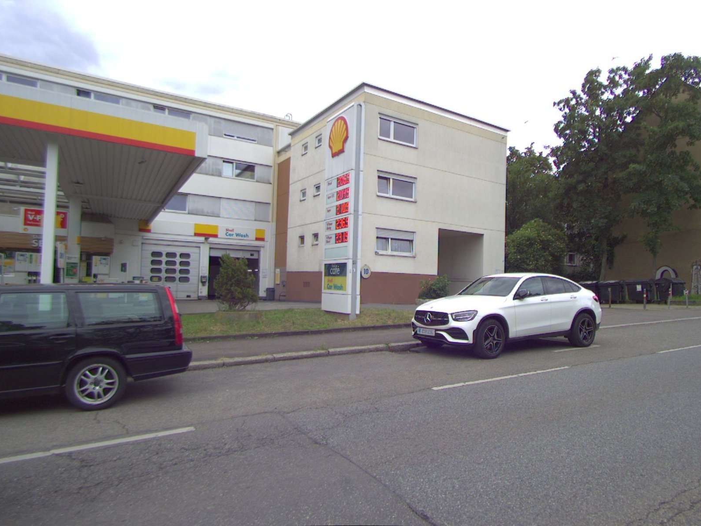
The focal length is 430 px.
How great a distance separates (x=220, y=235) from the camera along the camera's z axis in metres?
29.9

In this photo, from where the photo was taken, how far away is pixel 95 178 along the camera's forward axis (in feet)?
52.9

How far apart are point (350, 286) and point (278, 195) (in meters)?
20.6

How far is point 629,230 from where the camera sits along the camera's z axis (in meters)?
32.1

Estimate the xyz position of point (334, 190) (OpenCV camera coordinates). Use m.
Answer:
(-0.47, -2.07, 12.82)

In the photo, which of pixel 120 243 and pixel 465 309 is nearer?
pixel 465 309

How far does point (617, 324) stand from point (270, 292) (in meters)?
22.9

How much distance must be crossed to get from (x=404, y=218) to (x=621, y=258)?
21089mm

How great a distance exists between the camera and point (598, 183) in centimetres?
3436

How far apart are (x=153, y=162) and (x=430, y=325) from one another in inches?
403

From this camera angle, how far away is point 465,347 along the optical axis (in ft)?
28.4

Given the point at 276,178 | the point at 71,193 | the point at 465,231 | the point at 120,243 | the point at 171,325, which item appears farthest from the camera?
the point at 276,178

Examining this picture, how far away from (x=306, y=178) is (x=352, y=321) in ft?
50.9

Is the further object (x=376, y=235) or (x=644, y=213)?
(x=644, y=213)

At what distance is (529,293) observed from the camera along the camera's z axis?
8.77m

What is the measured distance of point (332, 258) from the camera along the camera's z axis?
41.7ft

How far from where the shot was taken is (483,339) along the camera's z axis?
8048 mm

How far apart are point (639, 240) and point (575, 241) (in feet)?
37.9

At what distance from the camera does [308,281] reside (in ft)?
80.6

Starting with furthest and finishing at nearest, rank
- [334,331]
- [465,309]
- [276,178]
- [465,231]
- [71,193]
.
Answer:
[276,178]
[465,231]
[71,193]
[334,331]
[465,309]

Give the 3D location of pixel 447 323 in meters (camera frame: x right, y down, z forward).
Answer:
(1.82, 1.10, 8.06)

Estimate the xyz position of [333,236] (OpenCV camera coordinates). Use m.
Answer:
(-0.51, -0.75, 12.70)

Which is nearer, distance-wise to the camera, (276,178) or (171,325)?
(171,325)
